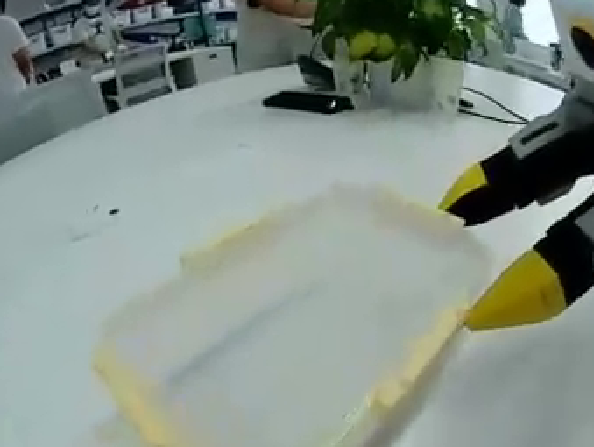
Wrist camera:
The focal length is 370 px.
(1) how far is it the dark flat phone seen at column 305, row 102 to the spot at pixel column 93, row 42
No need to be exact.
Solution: Straight line: 4.39 m.
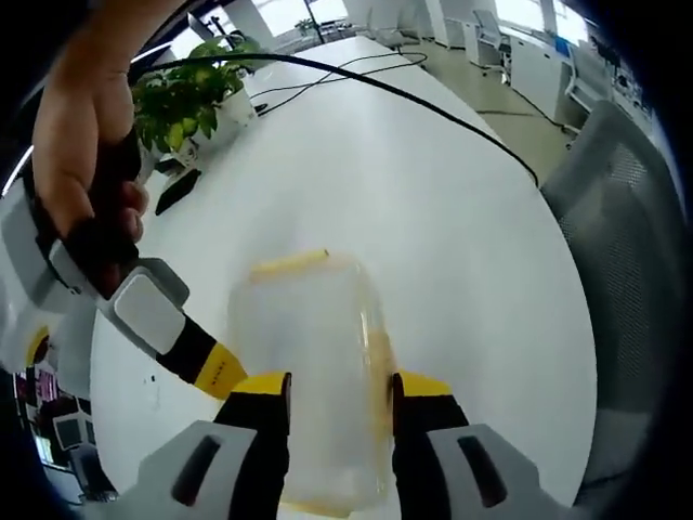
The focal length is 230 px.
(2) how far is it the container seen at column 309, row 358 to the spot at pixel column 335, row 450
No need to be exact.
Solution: Straight line: 0.09 m.
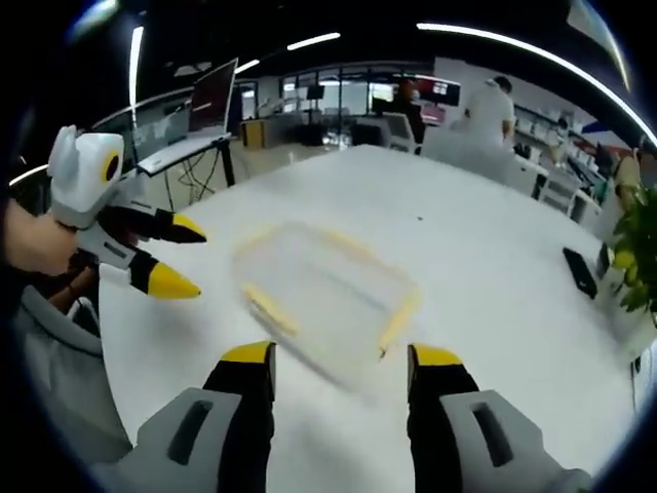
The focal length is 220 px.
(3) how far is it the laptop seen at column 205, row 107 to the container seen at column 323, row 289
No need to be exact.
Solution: Straight line: 0.74 m.
